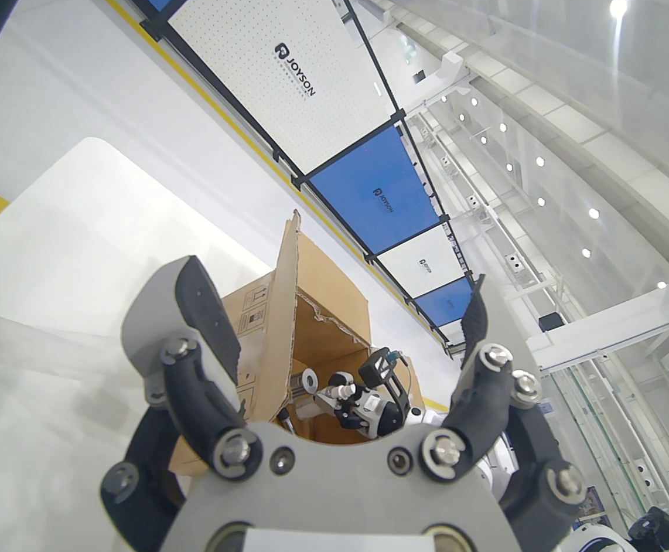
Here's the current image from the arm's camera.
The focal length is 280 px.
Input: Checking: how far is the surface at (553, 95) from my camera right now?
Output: 16.3 ft
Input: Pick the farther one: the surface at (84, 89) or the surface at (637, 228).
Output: the surface at (637, 228)
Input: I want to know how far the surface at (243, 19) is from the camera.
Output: 5.6 ft
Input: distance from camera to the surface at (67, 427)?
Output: 0.9 ft
